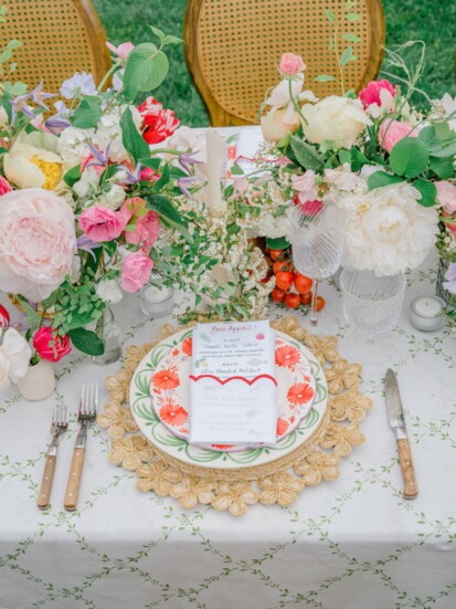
In this picture, how far from the camera is the stemmed wine glass located at column 318, row 250?
roughly 1.65m
how far away is the dinner fork located at column 81, row 441 from the point at column 92, row 156
roughly 0.40m
Straight-line distance, the stemmed wine glass located at column 318, row 250 to the white pillar candle located at column 215, row 172?
roughly 0.18m
The folded napkin under menu located at column 233, row 384 — depth?
roughly 1.64m
Need depth of the white pillar candle located at column 215, row 172 from the camera.
roughly 1.65m
Depth reading at the clear glass vase located at column 108, row 338?
roughly 1.72m
Tell me the distance from the viewpoint to the dinner fork located at column 81, row 441.
roughly 1.62m
How far back from the lens is the point at column 319, row 430?
roughly 1.60m
